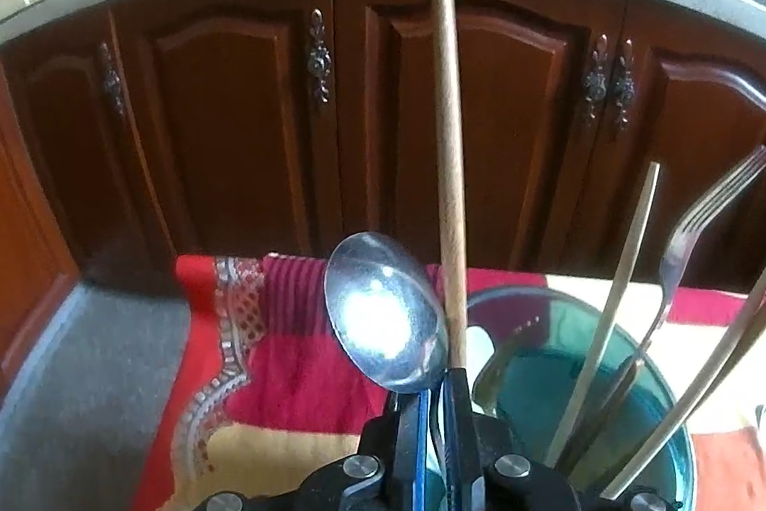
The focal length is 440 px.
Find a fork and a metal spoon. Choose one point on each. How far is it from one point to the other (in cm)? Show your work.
Fork: at (694, 229), depth ≈ 12.9 cm
Metal spoon: at (386, 329), depth ≈ 11.2 cm
Difference in the image plane ≈ 10.5 cm
Depth difference = 12.9 - 11.2 = 1.7 cm
Total distance = sqrt(difference in the image plane^2 + depth difference^2) = sqrt(10.5^2 + 1.7^2) = 10.6 cm
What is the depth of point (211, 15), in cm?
50.4
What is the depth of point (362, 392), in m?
0.281
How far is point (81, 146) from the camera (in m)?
0.647
